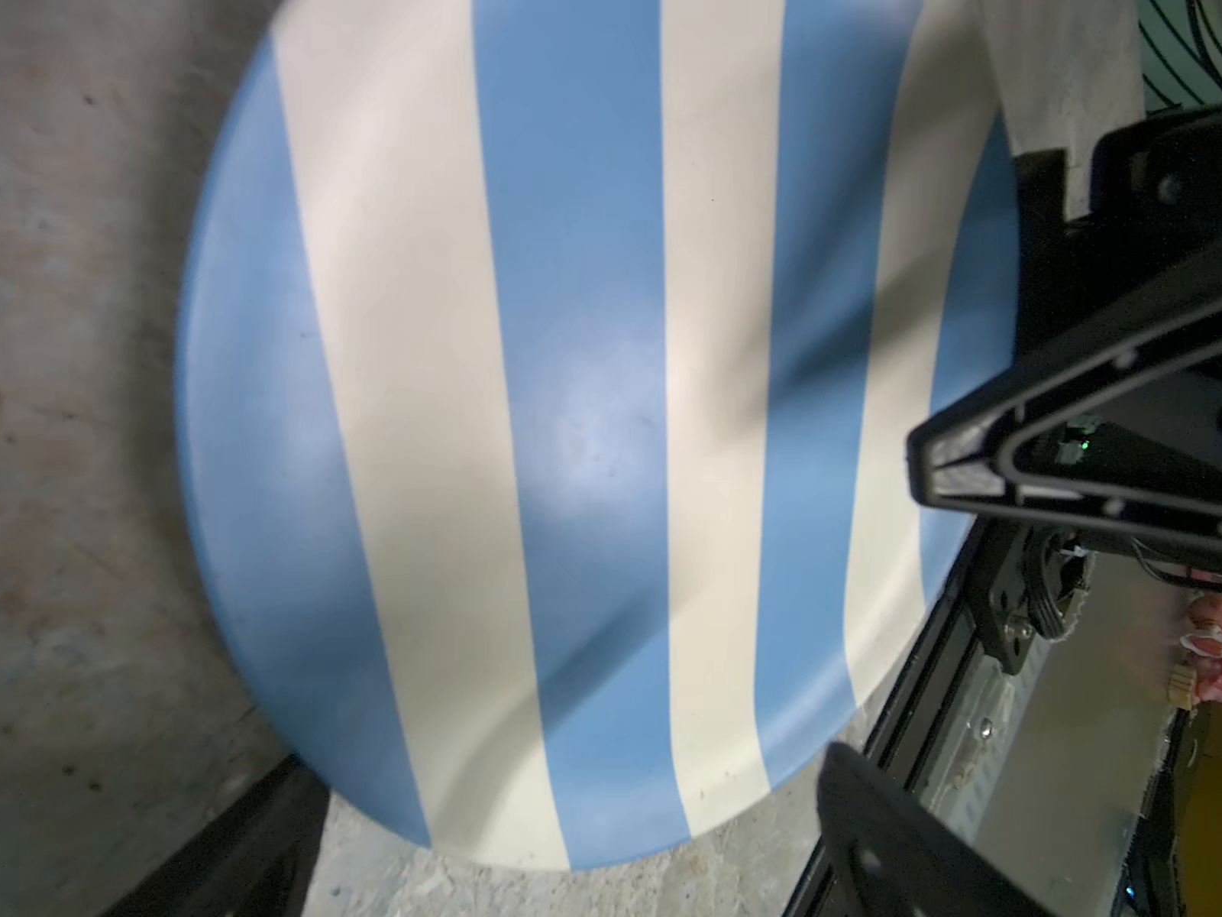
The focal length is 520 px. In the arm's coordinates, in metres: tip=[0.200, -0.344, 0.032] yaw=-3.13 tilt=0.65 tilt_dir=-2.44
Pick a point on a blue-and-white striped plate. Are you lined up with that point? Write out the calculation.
Blue-and-white striped plate: at (604, 259)
Going straight down, the gripper lands at: (520, 717)
Error right in the picture ≈ 0.012 m
Error up in the picture ≈ 0.089 m
Picture right, in the arm's axes = (cos(yaw), sin(yaw)) = (cos(-3.13), sin(-3.13)) = (-1.000, -0.012)
Picture up, in the arm's axes = (-sin(yaw), cos(yaw)) = (0.012, -1.000)
Move = error right · picture right + error up · picture up = 0.012 · (-1.000, -0.012) + 0.089 · (0.012, -1.000) = (-0.011, -0.089) m
New position = tip + move = (0.200, -0.344) + (-0.011, -0.089) = (0.189, -0.433) m
Length of the move = √((-0.011)² + (-0.089)²) = 0.090 m
Lined up (within 0.02 m)? 0.090 ≥ 0.02, so no
